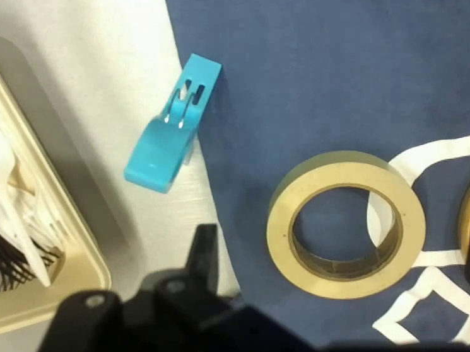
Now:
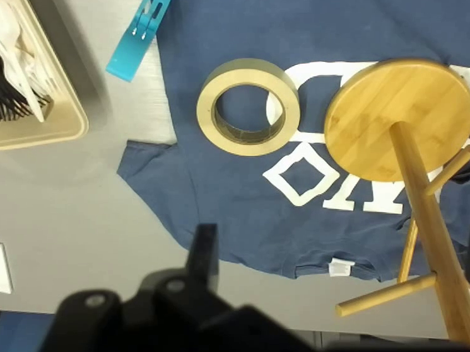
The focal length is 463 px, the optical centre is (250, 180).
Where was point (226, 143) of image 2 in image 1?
[316, 282]
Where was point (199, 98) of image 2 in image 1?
[268, 219]
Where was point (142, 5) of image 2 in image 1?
[176, 90]
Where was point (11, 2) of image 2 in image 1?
[1, 122]
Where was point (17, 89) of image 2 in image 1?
[13, 242]
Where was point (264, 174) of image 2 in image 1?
[375, 324]
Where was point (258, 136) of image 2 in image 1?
[361, 266]
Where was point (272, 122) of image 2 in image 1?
[378, 242]
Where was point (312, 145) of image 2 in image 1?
[443, 269]
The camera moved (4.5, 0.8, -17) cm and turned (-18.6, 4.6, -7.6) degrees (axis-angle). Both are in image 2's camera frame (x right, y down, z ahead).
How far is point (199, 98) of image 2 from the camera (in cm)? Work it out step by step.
Match in image 1: (268, 219)
Lens distortion: small
Without the rotation = (268, 219) rotated by (18.6, -4.6, 7.6) degrees = (235, 66)
Disparity in x = 235 − 199 = 36 px
Pixels from centre = 235 − 250 = -15 px
Depth = (focal length × move right − pixels from centre × move ahead) / disparity = (463 × 4.5 − (-15) × (-17)) / 36 = (2083.5 − 255) / 36 = 1828.5 / 36 = 50.8 cm
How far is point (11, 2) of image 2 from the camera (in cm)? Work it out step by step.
Match in image 1: (1, 122)
Lens distortion: small
Without the rotation = (1, 122) rotated by (18.6, -4.6, 7.6) degrees = (-60, -94)
Disparity in y = -94 − 2 = -96 px
Pixels from centre = -94 − 180 = -274 px
Depth = (focal length × move down − pixels from centre × move ahead) / disparity = (463 × 0.8 − (-274) × (-17)) / (-96) = (370.4 − 4658) / (-96) = -4287.6 / (-96) = 44.7 cm
